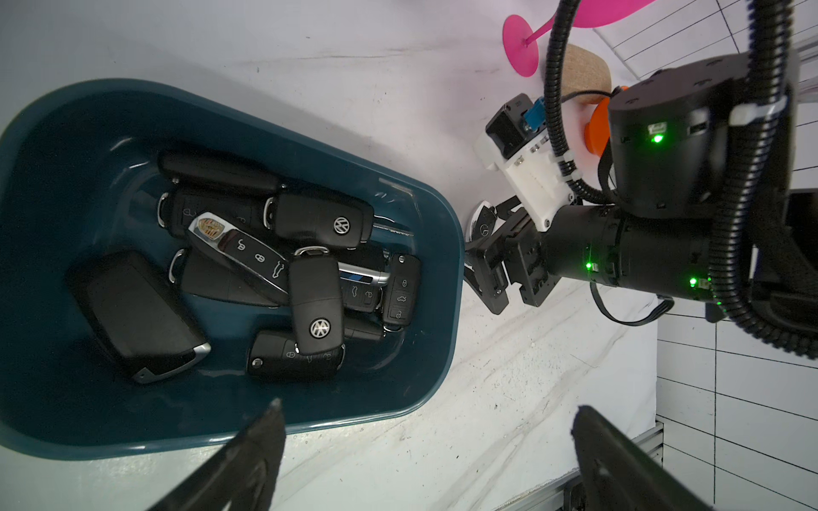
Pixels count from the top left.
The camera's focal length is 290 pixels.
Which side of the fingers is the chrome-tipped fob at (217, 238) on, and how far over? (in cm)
left by 12.4 centimeters
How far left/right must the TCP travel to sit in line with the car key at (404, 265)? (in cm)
left by 1.6 centimeters
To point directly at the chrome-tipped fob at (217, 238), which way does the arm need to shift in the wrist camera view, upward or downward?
up
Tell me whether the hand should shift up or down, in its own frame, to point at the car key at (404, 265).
down
